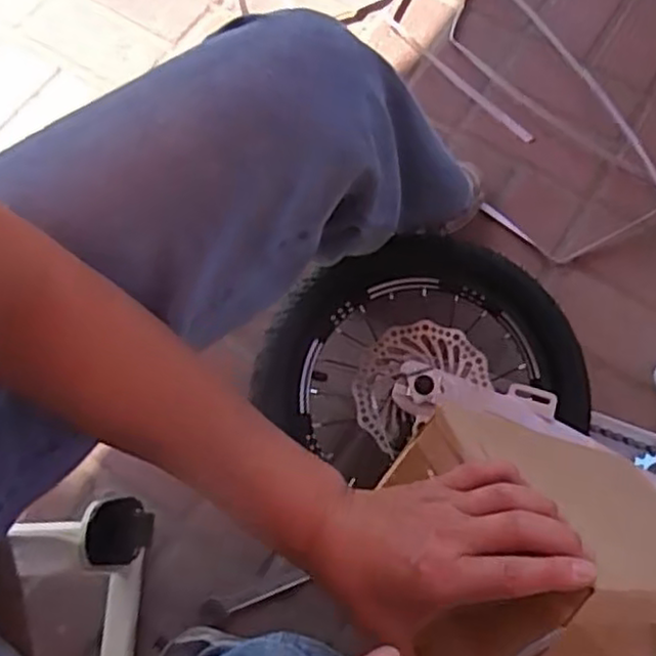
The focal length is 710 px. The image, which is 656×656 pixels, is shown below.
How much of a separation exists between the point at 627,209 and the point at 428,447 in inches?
22.13

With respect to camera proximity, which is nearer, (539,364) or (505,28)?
(539,364)

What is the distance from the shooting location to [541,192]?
35.15 inches

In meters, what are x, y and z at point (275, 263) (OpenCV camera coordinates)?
(-0.032, -0.043, 0.467)

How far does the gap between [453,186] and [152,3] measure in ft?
1.93

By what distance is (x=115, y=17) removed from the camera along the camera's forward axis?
1003mm

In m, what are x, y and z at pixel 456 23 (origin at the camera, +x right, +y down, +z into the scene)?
(0.191, -0.449, 1.007)

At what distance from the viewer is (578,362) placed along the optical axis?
2.322 feet

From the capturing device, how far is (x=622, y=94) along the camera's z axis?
919 millimetres

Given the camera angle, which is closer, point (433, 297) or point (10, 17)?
point (433, 297)

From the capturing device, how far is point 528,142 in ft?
3.02

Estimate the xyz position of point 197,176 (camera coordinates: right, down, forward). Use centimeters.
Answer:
(-7.3, -8.7, 41.1)

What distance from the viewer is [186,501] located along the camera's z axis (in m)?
0.81

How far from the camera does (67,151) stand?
41.6 centimetres

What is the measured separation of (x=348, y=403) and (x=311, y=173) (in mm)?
371

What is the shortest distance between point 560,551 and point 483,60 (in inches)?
31.17

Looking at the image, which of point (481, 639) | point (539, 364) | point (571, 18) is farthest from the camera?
point (571, 18)

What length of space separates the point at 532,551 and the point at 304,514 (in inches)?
4.86

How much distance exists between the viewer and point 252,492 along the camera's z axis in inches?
15.69

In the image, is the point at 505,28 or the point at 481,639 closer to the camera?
the point at 481,639

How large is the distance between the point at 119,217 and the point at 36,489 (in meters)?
0.17

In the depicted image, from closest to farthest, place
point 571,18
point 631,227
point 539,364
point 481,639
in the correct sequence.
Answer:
point 481,639, point 539,364, point 631,227, point 571,18

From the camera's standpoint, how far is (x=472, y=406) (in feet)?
2.18
